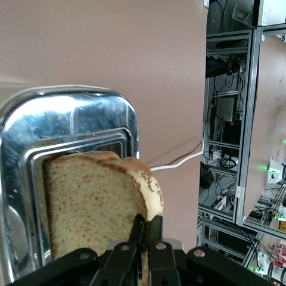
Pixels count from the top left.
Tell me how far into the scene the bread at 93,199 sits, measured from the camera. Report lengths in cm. 18.1 cm
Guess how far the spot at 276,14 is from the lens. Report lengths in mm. 1285 mm
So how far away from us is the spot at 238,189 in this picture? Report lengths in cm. 140.8 cm
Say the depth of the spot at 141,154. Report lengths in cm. 56.7 cm
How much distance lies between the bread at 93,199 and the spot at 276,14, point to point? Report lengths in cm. 159.3 cm
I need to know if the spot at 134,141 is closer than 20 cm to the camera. no
